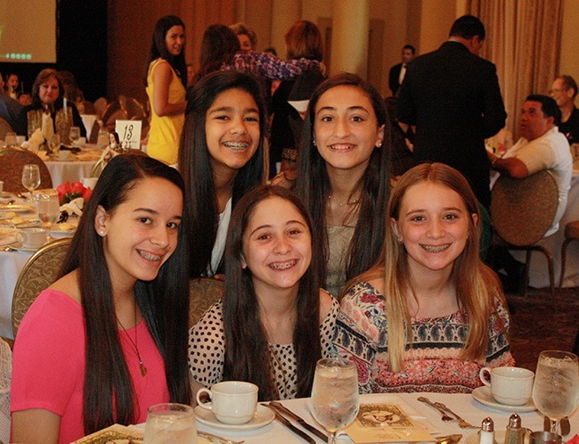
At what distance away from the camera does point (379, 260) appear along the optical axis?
271 centimetres

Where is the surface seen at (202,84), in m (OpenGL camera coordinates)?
(-0.31, 0.49, -3.11)

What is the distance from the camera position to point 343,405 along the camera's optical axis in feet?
5.32

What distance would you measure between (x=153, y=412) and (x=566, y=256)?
5.87 meters

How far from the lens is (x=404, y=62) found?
482 inches

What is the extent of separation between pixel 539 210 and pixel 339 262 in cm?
311

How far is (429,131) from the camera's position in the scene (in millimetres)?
5652

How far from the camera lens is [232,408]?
177cm

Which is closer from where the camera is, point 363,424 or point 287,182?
point 363,424

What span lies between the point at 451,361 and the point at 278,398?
0.50 m

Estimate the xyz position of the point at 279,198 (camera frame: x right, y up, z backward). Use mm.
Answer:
(-30, 69, -2527)

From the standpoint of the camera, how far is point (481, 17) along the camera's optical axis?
36.3 feet

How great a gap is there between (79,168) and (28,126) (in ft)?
3.96

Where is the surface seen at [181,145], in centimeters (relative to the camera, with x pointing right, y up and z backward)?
(-40, 28, -318)

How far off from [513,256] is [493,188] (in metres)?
0.92

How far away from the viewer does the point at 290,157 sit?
251 inches

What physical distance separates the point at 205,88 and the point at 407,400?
151cm

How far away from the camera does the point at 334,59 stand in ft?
36.7

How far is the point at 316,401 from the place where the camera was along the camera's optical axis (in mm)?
1641

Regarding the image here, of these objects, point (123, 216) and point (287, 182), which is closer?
point (123, 216)

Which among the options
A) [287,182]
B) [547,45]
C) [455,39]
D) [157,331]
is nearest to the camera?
[157,331]

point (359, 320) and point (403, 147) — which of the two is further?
point (403, 147)

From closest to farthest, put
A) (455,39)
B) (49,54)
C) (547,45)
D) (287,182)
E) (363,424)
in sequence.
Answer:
(363,424) → (287,182) → (455,39) → (547,45) → (49,54)
